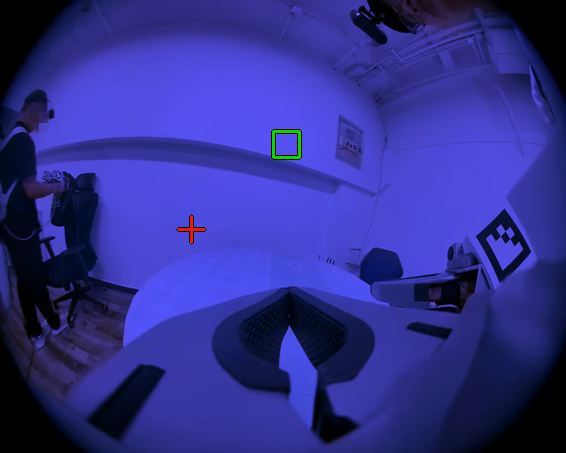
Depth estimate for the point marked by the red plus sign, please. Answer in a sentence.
It's about 100.9 cm away.
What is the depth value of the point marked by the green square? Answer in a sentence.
Its depth is about 102.7 cm.
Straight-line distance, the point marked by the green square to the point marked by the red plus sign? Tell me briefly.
Looks like 108.1 cm.
